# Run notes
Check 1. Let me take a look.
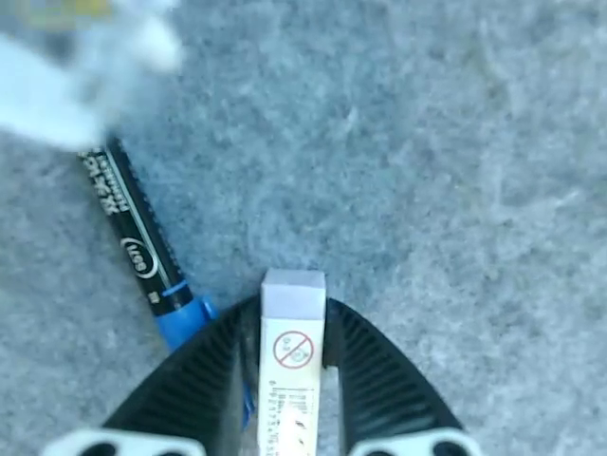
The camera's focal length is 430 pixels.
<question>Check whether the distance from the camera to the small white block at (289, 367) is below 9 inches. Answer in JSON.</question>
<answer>{"value": true}</answer>
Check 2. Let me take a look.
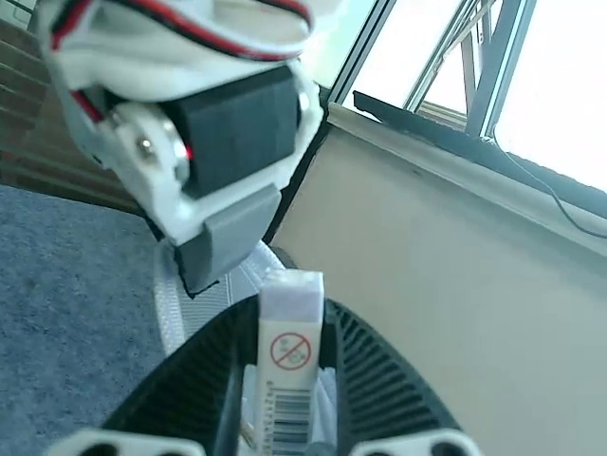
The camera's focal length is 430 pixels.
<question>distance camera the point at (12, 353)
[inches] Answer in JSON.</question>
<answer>{"value_in": 10.8}</answer>
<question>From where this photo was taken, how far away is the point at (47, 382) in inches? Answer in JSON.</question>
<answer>{"value_in": 10.6}</answer>
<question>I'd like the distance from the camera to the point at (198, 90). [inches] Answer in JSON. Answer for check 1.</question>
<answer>{"value_in": 4.2}</answer>
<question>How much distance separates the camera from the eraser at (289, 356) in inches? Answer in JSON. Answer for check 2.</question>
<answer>{"value_in": 4.4}</answer>
